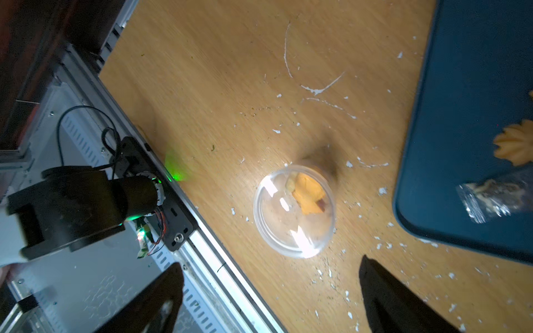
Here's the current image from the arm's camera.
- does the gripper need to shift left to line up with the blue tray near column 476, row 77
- no
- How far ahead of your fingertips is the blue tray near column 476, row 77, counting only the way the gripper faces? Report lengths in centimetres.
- 15.2 centimetres
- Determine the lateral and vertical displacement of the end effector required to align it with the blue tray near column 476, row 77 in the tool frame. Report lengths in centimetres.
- right 21.5 centimetres; up 7.8 centimetres
